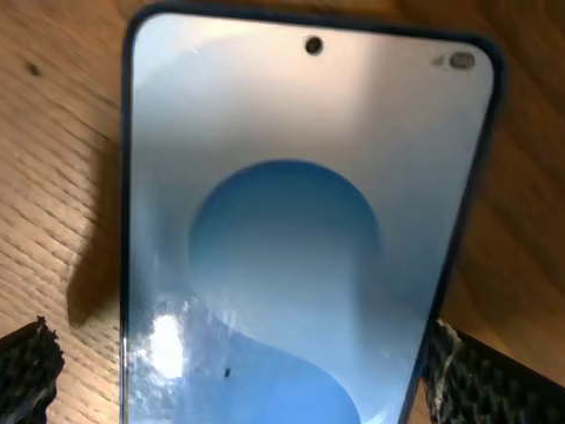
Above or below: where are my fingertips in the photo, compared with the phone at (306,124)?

below

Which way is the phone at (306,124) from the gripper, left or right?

right

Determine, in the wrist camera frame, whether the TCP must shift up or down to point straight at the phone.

up

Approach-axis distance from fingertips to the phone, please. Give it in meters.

about 0.015 m

